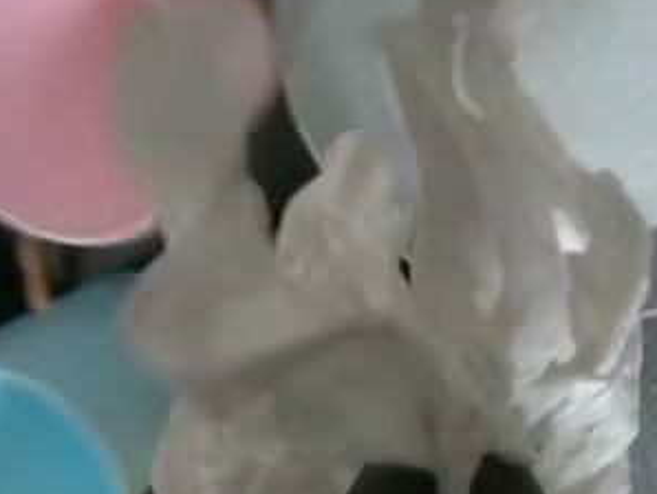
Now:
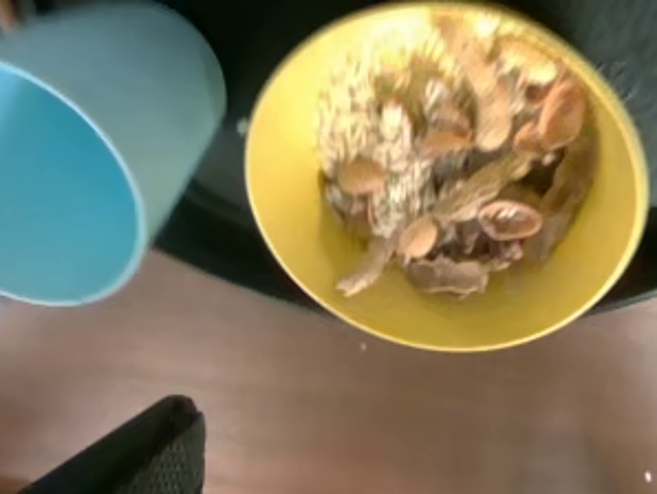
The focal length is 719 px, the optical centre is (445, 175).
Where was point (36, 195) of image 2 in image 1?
[18, 447]
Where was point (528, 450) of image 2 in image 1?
out of view
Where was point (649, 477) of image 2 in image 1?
out of view
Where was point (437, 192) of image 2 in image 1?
out of view
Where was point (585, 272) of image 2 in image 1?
out of view
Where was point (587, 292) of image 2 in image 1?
out of view
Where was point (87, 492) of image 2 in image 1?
on the gripper
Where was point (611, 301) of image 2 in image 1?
out of view
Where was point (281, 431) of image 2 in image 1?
out of view
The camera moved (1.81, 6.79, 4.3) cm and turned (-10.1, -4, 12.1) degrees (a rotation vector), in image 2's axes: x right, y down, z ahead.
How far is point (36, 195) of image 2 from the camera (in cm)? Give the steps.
In image 1: (18, 447)
Lens distortion: small
Without the rotation = (18, 447) rotated by (10.1, 4, -12.1) degrees = (152, 374)
Parallax in y = 374 - 195 = 179 px
Pixels from centre = 374 - 175 = 199 px
Depth = (focal length · move down - pixels from centre · move ahead) / parallax = (719 · 6.79 - 199 · 4.3) / 179 = (4882.01 - 855.7) / 179 = 4026.31 / 179 = 22.5 cm
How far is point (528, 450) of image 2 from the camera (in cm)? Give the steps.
In image 1: out of view, so can't triangulate
Estimated depth ≈ 33.5 cm
